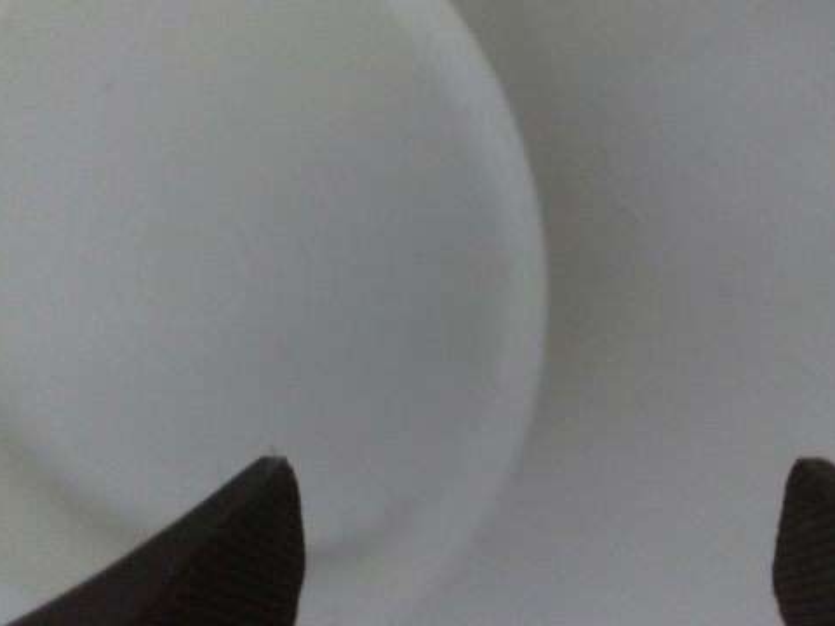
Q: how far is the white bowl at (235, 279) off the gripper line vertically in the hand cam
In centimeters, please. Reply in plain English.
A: You need 1.3 cm up.
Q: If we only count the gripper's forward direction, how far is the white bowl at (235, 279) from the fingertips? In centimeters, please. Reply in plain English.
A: Looks like 8.5 cm.
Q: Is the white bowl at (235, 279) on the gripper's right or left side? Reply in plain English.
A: Left!
